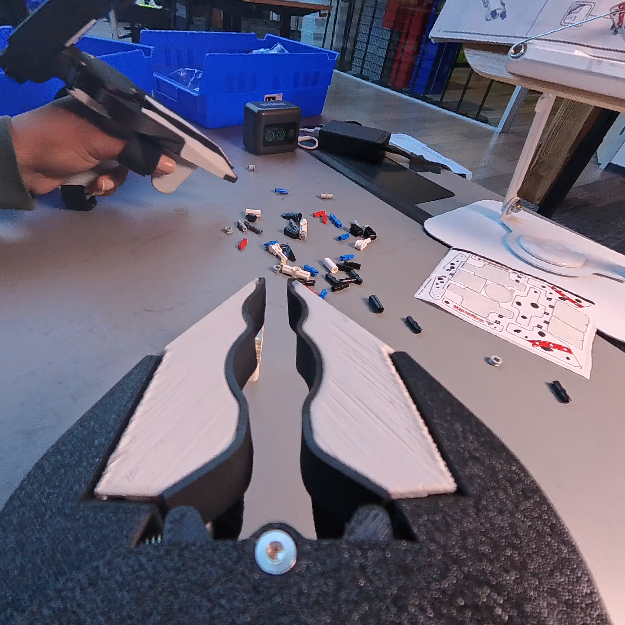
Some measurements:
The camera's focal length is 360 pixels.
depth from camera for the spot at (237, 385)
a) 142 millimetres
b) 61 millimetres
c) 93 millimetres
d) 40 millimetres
c)
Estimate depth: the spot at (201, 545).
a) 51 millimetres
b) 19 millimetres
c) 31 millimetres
a)
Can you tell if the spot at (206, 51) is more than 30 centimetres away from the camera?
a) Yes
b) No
a)
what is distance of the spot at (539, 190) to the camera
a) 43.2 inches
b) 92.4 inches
b)
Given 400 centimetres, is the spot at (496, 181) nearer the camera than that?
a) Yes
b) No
a)
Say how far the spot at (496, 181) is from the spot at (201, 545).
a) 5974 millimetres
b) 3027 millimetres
b)
